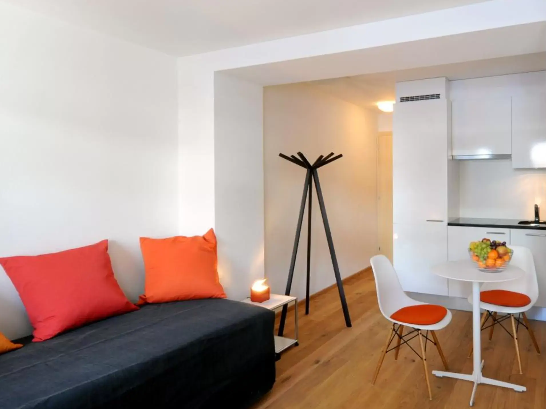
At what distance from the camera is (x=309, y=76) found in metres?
3.51

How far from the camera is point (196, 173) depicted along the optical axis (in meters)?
3.62

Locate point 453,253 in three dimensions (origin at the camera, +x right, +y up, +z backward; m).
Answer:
(1.89, -0.52, -4.22)

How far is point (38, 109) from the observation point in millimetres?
2828

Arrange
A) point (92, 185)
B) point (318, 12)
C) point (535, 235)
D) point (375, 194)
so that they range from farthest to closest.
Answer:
point (375, 194) > point (535, 235) > point (92, 185) > point (318, 12)

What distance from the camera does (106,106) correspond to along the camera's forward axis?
125 inches

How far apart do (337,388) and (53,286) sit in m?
1.85

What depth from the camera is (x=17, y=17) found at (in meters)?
2.71

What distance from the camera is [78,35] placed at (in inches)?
118

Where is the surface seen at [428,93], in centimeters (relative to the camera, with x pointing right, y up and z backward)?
(167, 119, -434)

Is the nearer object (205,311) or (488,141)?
(205,311)

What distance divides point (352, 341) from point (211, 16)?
2.76m

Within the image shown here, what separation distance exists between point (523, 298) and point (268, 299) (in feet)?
6.52

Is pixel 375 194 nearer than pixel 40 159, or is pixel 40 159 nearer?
pixel 40 159

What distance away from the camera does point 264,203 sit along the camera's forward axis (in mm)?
4255

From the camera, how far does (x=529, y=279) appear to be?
3117 mm

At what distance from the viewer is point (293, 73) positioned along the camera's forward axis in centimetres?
346

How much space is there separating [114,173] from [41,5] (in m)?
1.13

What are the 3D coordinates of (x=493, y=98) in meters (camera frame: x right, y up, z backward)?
(2.32, 1.12, -4.16)

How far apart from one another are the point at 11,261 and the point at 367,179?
4652 mm

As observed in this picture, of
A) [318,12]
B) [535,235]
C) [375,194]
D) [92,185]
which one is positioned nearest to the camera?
[318,12]

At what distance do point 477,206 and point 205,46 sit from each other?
11.1 ft

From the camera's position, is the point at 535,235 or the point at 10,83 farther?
the point at 535,235
